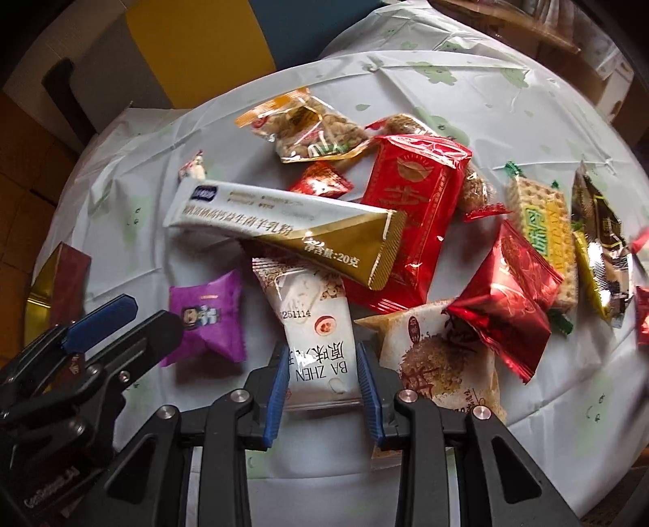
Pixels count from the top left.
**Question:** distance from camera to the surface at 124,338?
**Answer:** roughly 7.4 centimeters

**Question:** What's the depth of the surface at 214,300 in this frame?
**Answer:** roughly 13.3 centimeters

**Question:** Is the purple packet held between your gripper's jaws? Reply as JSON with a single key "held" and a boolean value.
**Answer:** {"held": false}

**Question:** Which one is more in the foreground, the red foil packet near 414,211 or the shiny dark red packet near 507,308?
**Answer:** the shiny dark red packet

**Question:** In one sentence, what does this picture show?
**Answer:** It shows a black gripper with blue pads reaching toward a pile of colourful snack packets on a white-covered round surface.

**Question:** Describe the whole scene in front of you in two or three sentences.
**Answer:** An assortment of wrapped snacks and sachets is spread over a round surface covered with a wrinkled white sheet that has pale green prints. The packaging comes in red, purple, white, gold, beige and clear. My black gripper, with blue pads on its jaws, reaches in from the bottom of the view.

